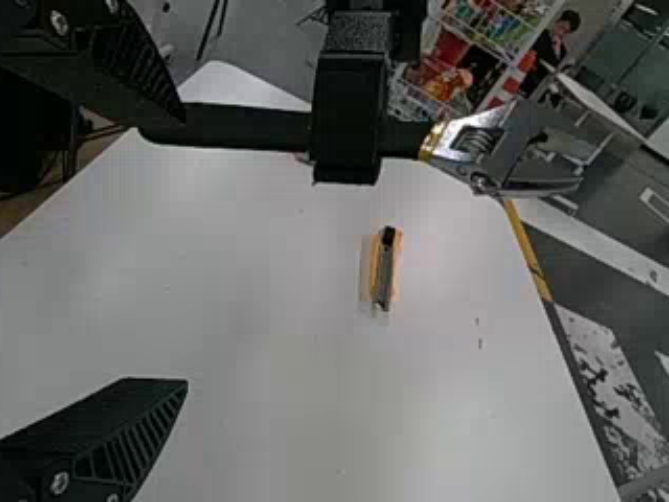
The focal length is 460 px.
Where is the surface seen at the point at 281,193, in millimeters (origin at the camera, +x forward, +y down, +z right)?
(562, -71, -65)

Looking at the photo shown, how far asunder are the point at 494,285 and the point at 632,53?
684.9 cm

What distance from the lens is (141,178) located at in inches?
18.35

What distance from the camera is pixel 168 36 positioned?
253.7 centimetres

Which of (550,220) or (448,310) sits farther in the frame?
(550,220)

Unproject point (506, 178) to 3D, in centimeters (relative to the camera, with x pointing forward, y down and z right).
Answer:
(17.4, -2.8, 6.7)

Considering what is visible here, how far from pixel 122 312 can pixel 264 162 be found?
0.303 metres

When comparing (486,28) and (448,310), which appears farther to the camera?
(486,28)

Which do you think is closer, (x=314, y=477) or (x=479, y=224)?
(x=314, y=477)

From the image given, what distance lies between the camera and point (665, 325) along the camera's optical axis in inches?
108.02

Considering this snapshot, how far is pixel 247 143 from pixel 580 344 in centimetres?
232.0

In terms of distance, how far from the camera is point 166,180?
482mm

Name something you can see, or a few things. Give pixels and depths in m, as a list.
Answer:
- utility knife [383, 268]: 0.515 m

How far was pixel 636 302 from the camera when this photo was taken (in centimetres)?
280.0

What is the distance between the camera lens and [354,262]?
525 mm

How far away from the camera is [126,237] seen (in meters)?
0.403

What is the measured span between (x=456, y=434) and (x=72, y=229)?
0.377 meters

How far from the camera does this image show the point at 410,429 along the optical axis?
1.268ft
